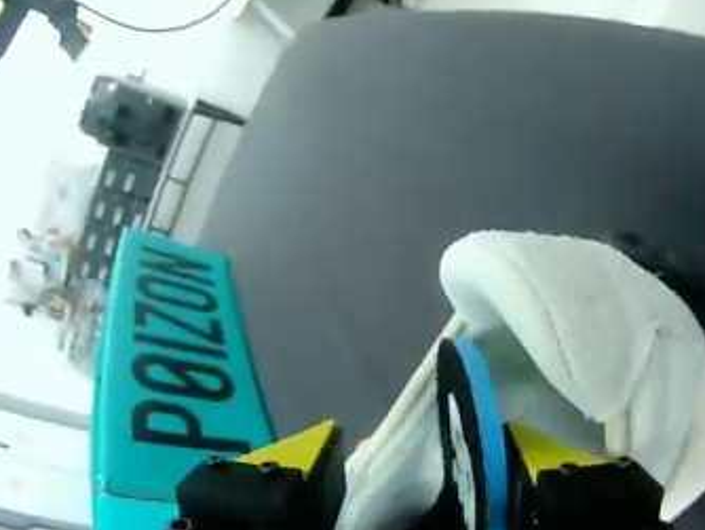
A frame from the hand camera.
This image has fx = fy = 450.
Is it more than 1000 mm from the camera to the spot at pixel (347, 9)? yes
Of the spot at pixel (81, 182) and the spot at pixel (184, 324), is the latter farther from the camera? no
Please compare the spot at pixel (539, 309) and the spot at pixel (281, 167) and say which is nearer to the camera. the spot at pixel (539, 309)
